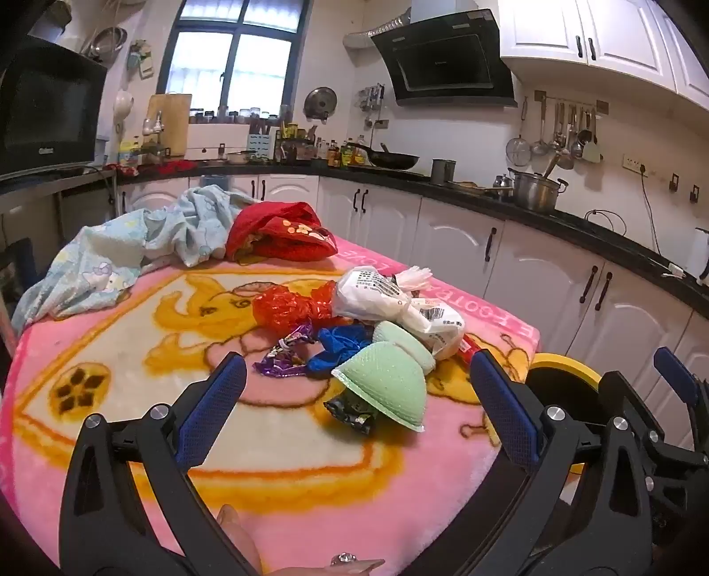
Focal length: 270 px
Check which of point (238, 418) and the white printed bag at (381, 292) is farther from the camera. Tell me briefly.
The white printed bag at (381, 292).

What's the depth to the blue scrap at (341, 350) (centimeters)? Tell me briefly.
Roughly 28.3 cm.

what is distance of point (423, 82) to the camera
Answer in centimeters. Tell me briefly.
Around 138.1 cm.

what's the gap in depth from the blanket at (133, 309) to point (523, 348)
Answer in centimeters. Tell me briefly.
Roughly 5.0 cm farther from the camera.

